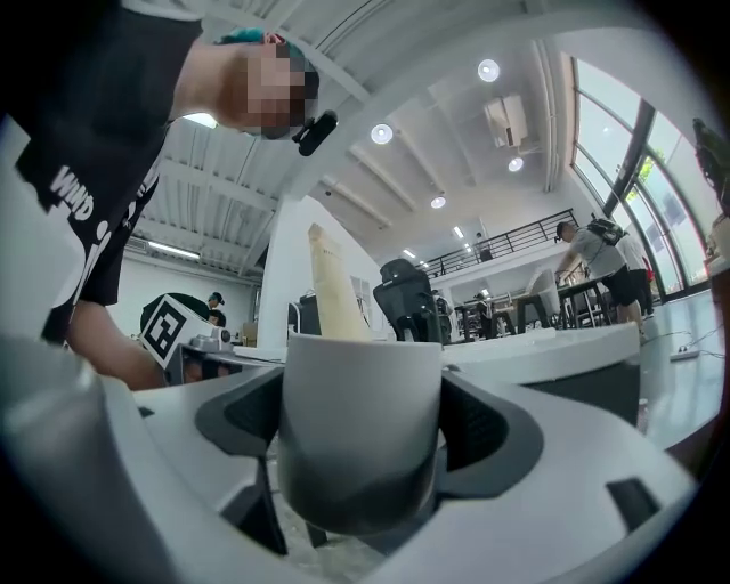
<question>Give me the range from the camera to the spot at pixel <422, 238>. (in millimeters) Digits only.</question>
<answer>6398</answer>
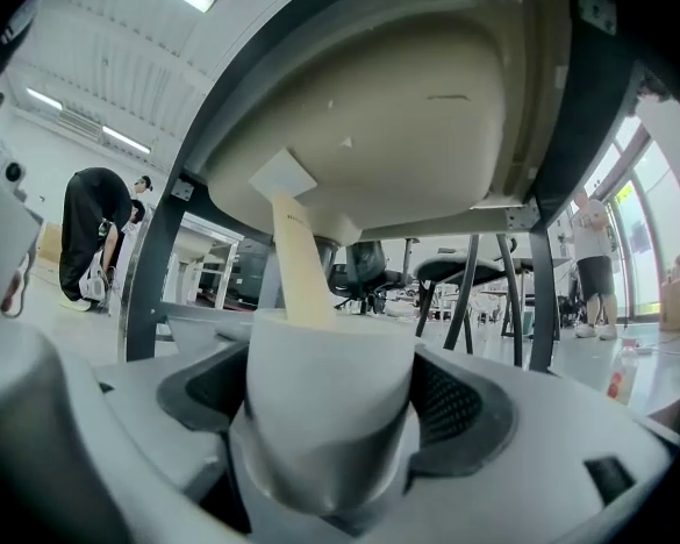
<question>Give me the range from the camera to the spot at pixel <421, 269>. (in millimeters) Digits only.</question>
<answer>778</answer>
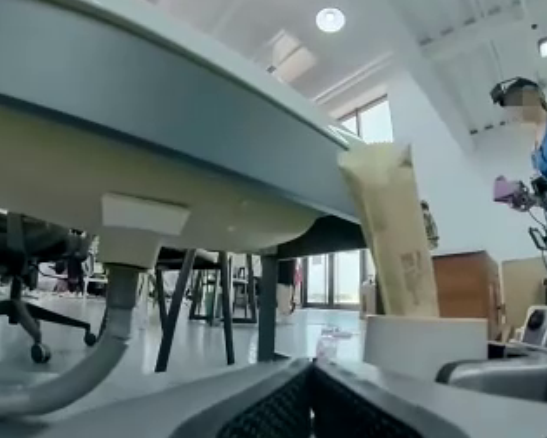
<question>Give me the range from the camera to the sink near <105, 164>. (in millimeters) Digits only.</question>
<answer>196</answer>
